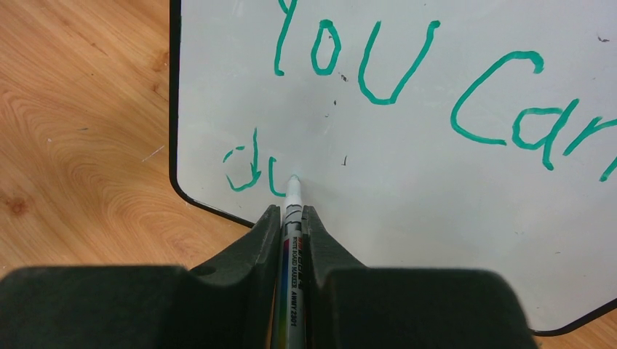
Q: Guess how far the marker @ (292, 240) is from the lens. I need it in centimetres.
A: 12 centimetres, roughly.
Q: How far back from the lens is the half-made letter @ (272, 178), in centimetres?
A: It's 21 centimetres away.
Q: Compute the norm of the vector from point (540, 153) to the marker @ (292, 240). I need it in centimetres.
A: It comes to 14 centimetres.
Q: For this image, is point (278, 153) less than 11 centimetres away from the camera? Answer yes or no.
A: No.
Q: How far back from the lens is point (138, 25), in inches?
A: Somewhere near 12 inches.
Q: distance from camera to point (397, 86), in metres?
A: Close to 0.16 metres.
